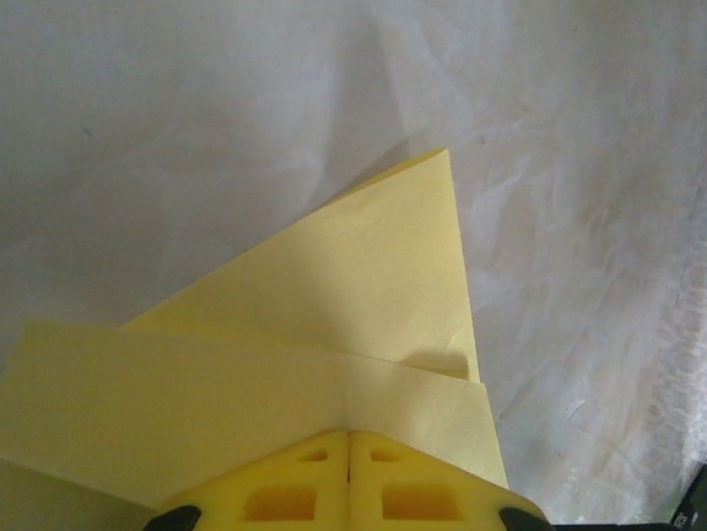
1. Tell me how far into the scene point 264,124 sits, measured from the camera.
2.7 inches.
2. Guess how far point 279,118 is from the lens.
2.8 inches.
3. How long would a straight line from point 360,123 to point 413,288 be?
1.4 inches.
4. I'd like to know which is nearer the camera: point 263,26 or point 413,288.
Point 263,26.
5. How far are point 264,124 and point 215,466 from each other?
2.0 inches.
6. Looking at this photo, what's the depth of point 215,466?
2.8 inches.
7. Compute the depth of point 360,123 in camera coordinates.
3.2 inches.
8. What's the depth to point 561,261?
5.7 inches.
